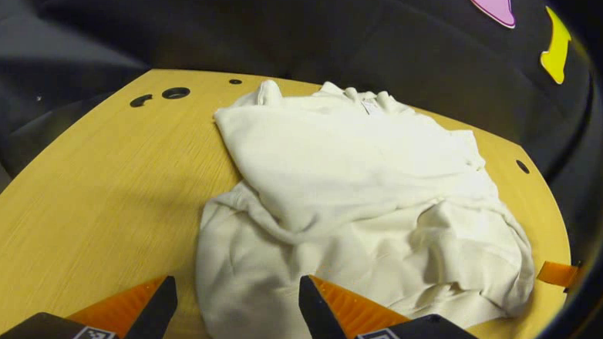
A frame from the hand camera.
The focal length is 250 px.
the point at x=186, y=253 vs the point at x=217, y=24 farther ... The point at x=217, y=24.
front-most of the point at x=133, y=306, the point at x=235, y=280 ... The point at x=133, y=306.
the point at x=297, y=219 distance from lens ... 0.206 m.
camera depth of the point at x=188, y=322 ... 0.135 m.
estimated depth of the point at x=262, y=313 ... 0.148 m.
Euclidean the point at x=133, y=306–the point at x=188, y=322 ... 0.077 m.
